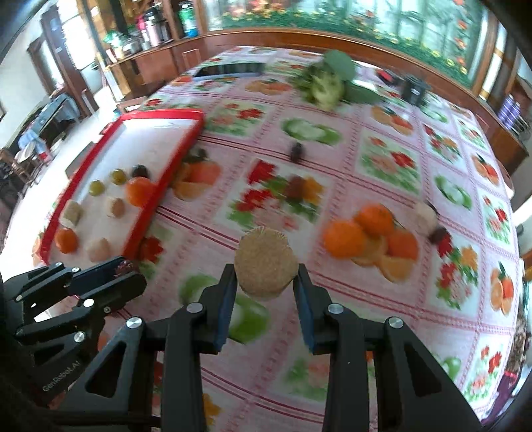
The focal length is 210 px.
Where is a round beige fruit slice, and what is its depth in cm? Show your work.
Position in the image: (265, 261)
Edges: (247, 231), (279, 294)
Apparent size = √((279 − 247)² + (294 − 231)²) = 71 px
True size ≈ 3.7 cm
Distance = focal length × true size / apparent size = 210 × 3.7 / 71 = 10.9 cm
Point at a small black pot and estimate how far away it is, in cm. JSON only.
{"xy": [414, 89], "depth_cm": 28.3}
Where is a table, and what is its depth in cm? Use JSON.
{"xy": [382, 160], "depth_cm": 23.3}
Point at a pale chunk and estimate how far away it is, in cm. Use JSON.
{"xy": [426, 214], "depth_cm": 16.5}
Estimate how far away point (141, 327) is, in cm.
6.1
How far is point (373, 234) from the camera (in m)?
0.179
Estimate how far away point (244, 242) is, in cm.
10.6
